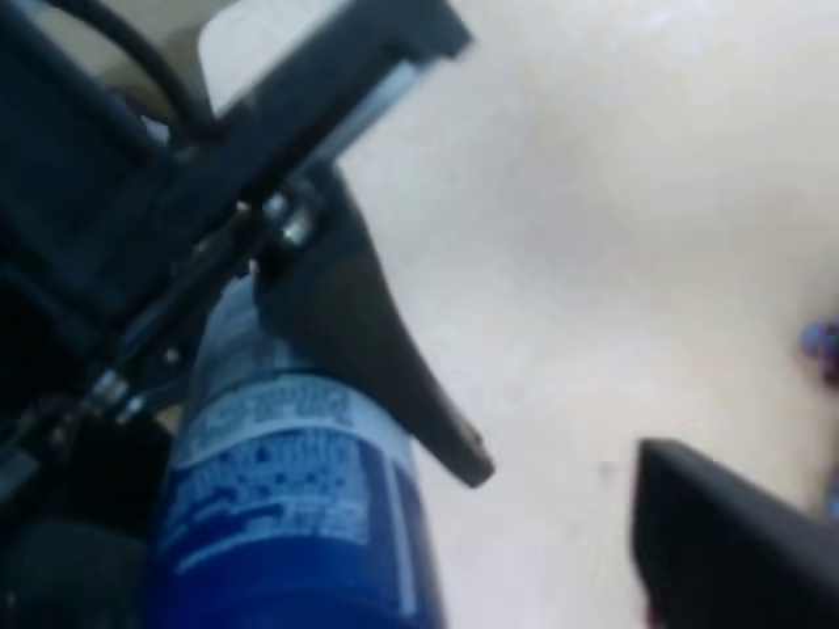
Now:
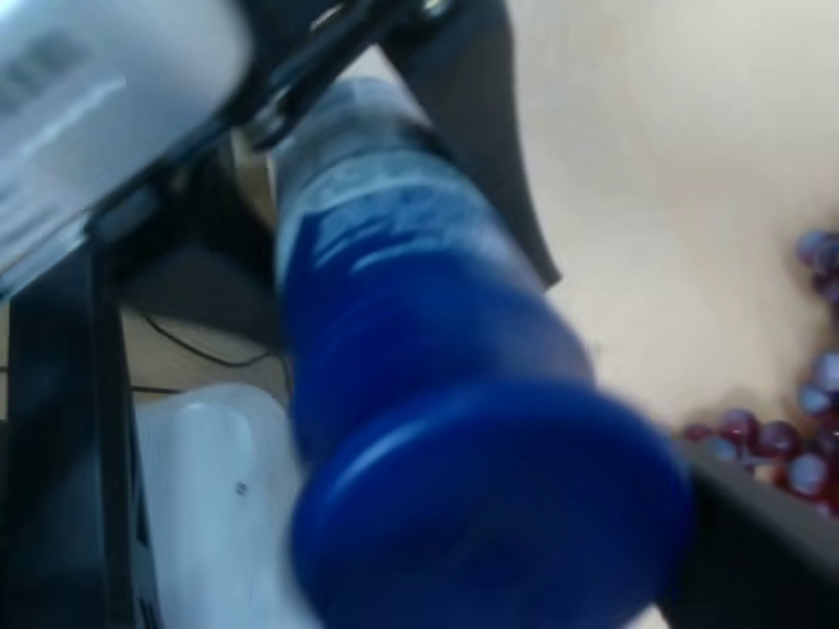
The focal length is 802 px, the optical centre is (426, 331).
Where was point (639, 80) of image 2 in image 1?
[610, 188]
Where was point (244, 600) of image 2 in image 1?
out of view
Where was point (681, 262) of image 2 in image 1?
[680, 370]
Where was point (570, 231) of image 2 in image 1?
[561, 349]
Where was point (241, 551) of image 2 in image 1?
out of view
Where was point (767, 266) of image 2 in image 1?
[772, 364]
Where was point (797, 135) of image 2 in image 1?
[781, 223]
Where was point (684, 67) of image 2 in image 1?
[654, 169]
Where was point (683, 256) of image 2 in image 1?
[681, 363]
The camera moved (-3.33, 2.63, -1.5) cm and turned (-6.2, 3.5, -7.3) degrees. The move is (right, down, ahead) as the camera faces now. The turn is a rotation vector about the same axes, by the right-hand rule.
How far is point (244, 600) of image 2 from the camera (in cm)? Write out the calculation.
Same point in image 1: out of view, so can't triangulate
Estimated depth: about 56.5 cm
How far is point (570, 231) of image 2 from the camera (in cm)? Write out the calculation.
Same point in image 1: (561, 349)
Lens distortion: small
Without the rotation = (561, 349) rotated by (6.2, -3.5, 7.3) degrees = (514, 276)
Parallax in x = 514 - 570 = -56 px
Pixels from centre = 514 - 426 = 88 px
Depth = (focal length * move right - pixels from centre * move ahead) / parallax = (802 * (-3.33) - 88 * (-1.5)) / (-56) = (-2670.66 - (-132)) / (-56) = -2538.66 / (-56) = 45.3 cm
